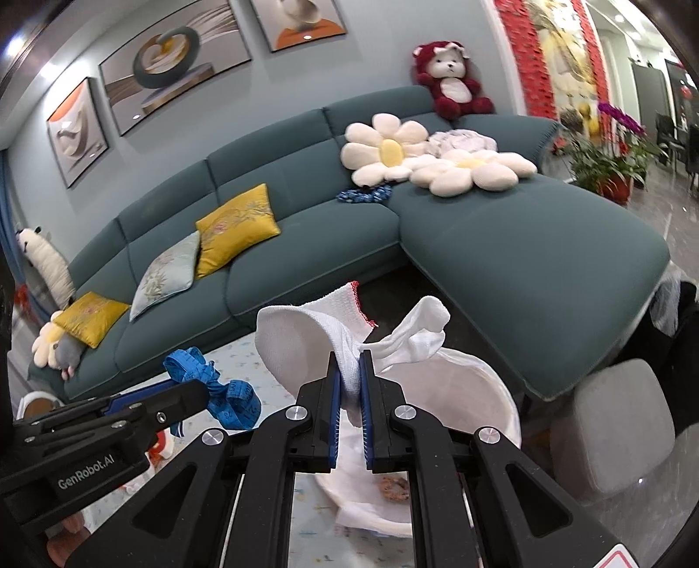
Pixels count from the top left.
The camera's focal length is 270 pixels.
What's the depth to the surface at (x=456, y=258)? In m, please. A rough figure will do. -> About 0.65 metres.
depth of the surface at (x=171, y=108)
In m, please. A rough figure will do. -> About 1.06 metres.
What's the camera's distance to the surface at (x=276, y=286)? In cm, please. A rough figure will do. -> About 92 centimetres.
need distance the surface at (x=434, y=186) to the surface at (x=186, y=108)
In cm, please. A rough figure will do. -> About 147 centimetres.
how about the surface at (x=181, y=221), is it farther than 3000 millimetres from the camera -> No.
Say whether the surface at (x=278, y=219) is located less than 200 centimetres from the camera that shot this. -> Yes.
